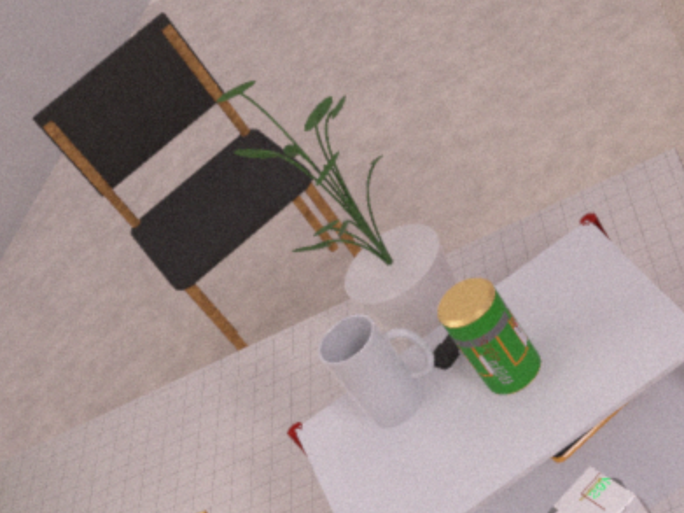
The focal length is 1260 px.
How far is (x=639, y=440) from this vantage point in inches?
54.43

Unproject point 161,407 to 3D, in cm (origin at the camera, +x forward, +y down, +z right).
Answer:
(193.9, 23.1, -27.5)

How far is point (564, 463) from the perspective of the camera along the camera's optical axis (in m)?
1.418

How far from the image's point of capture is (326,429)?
4.729ft

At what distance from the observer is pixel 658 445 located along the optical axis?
136.3cm

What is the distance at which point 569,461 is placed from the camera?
1416 millimetres

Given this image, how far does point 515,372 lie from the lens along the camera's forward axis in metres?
1.296

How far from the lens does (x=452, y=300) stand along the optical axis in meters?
1.283

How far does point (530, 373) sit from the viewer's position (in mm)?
1307

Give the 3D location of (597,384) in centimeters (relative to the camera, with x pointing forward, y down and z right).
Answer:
(126.4, 13.0, 26.1)

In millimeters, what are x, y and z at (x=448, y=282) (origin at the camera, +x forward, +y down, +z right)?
(1646, 34, 140)

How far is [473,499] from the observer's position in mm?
1245
